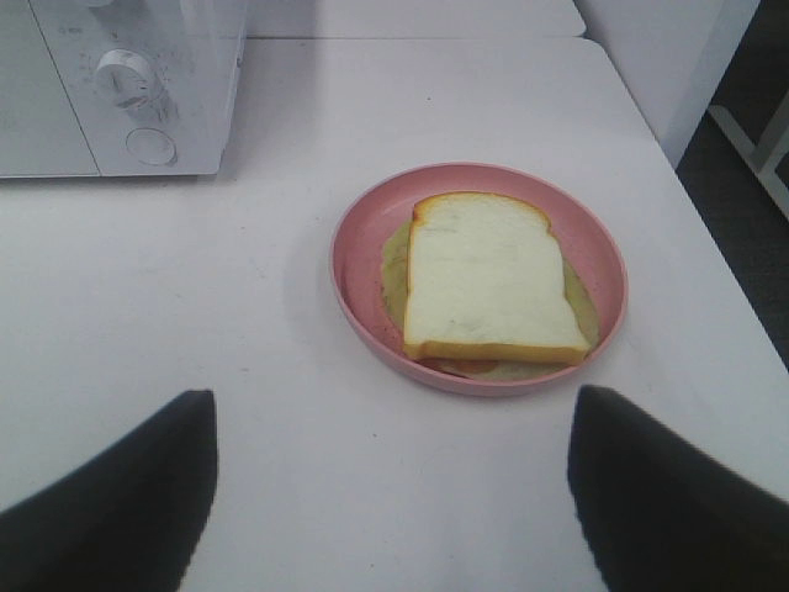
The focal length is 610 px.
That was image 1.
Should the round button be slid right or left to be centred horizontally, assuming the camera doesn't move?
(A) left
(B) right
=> B
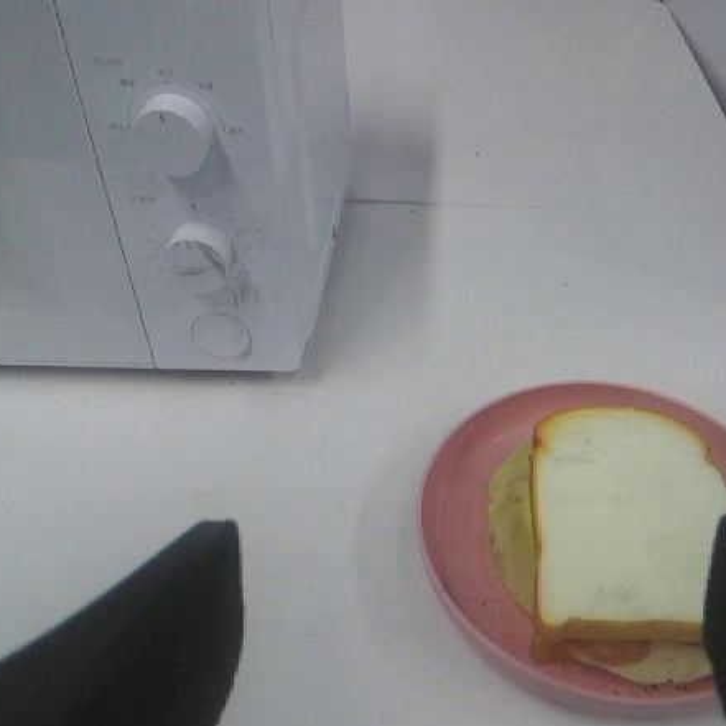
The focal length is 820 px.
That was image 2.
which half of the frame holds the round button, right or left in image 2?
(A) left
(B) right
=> A
